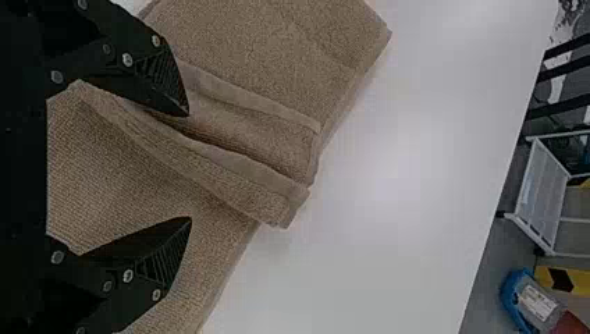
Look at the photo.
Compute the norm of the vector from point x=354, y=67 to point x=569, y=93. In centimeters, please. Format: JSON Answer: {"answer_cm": 273.5}
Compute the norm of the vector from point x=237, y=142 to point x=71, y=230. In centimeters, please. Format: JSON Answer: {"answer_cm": 11.6}
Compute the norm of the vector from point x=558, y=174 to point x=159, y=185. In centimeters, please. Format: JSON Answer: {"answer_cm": 230.2}
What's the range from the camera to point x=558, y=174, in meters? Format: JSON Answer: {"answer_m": 1.804}
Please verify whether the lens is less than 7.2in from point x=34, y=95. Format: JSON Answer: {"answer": true}
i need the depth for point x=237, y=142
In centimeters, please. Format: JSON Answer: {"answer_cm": 22.0}
